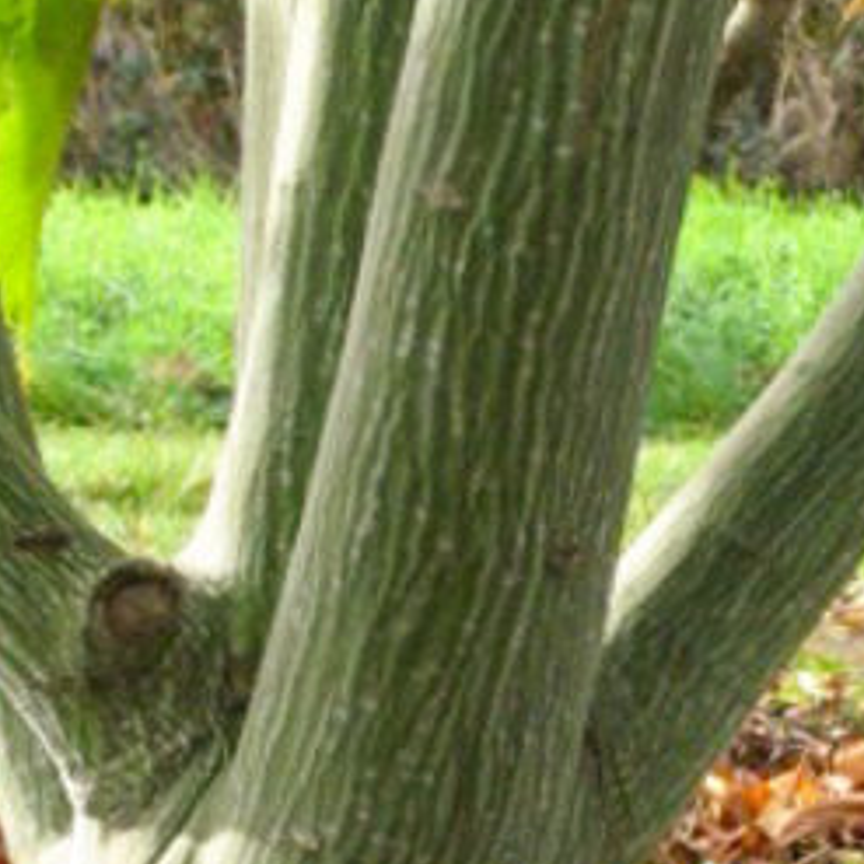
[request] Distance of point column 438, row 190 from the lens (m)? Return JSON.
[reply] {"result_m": 1.195}
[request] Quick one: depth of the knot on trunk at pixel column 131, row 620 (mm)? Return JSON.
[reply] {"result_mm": 1336}
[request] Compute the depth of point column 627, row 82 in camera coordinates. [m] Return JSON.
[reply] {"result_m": 1.190}
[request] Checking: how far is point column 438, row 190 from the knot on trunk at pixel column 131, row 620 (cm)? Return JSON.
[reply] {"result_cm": 22.1}
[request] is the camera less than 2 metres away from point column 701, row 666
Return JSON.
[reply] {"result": true}
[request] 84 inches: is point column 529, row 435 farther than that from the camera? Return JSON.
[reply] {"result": false}
